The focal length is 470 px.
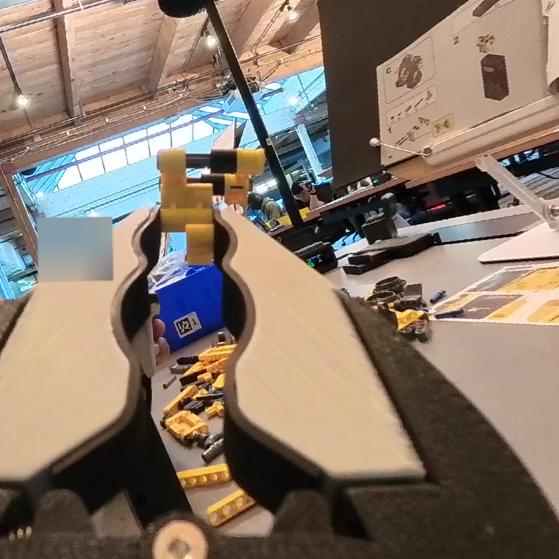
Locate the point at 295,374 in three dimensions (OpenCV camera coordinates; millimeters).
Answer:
(2, 16, 82)

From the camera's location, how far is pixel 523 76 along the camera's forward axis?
0.448 m

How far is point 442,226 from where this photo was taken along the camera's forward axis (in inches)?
36.69

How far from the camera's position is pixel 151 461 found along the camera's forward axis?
0.720 feet

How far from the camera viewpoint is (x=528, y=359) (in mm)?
327

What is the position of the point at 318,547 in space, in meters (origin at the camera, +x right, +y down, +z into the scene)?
(0.004, 0.030, 0.056)

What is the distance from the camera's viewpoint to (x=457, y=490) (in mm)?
69

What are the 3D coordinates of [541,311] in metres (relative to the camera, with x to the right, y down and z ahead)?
(0.187, 0.022, 0.391)

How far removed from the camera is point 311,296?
0.100 meters

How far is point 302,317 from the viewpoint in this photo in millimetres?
94

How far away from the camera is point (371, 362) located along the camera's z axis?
0.086m

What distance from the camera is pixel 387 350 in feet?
0.293
